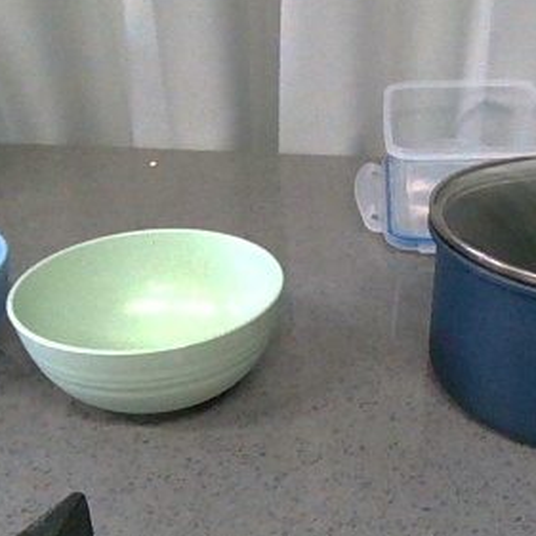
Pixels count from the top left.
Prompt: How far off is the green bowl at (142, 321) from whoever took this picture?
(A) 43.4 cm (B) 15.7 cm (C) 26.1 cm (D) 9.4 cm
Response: A

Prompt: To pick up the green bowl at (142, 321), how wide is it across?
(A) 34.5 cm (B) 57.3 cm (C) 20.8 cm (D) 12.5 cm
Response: D

